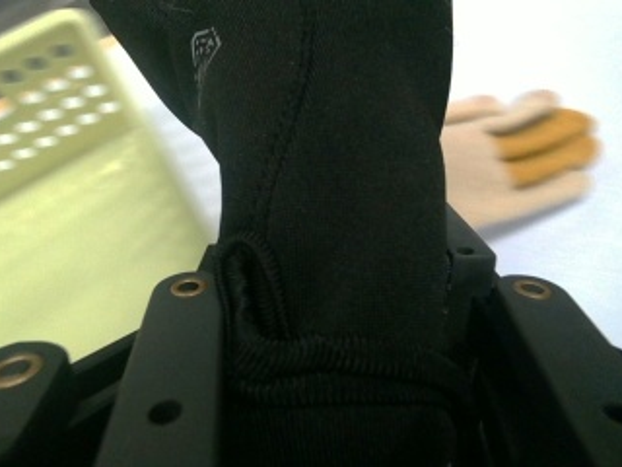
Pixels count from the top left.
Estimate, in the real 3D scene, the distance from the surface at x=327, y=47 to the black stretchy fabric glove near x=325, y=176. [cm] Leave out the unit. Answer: 2.4
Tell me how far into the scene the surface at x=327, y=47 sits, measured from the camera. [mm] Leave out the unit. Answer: 75
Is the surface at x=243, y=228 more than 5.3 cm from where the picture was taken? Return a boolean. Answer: True
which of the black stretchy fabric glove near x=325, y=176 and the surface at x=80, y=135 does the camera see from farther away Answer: surface at x=80, y=135
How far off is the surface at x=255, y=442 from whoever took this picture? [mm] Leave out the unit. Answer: 63
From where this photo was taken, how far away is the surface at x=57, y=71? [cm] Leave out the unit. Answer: 23.6
